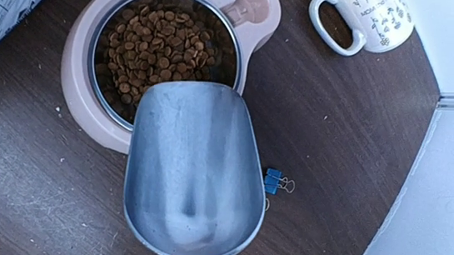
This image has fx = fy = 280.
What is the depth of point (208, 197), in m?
0.119
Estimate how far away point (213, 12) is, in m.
0.212
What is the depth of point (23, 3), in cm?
15.9
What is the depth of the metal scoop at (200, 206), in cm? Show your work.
Physical span ~ 5.6 cm
Edges: (125, 206), (264, 206)
Apparent span = 264 - 125 = 139 px
Distance from the camera = focal length * physical span / apparent span = 280 * 5.6 / 139 = 11.3 cm
